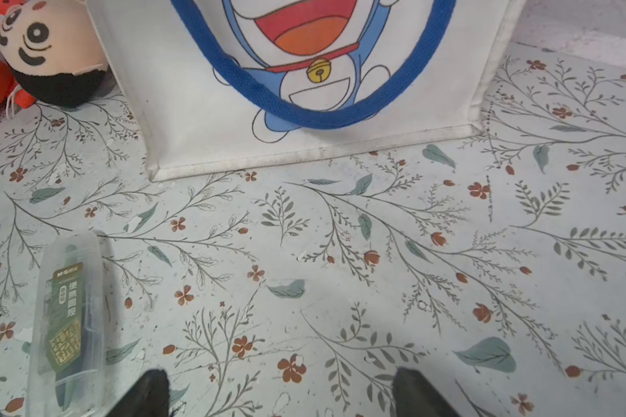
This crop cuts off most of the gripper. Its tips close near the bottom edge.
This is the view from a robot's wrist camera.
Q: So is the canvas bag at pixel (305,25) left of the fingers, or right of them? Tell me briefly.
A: right
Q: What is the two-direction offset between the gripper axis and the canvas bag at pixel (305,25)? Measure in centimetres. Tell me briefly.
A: It's 1.4cm to the right and 7.9cm up.
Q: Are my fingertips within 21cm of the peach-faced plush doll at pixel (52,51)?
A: no
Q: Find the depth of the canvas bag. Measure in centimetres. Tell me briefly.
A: 24.9cm, roughly.
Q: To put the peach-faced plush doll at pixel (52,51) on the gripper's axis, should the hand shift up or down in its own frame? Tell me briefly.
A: Move the gripper up.
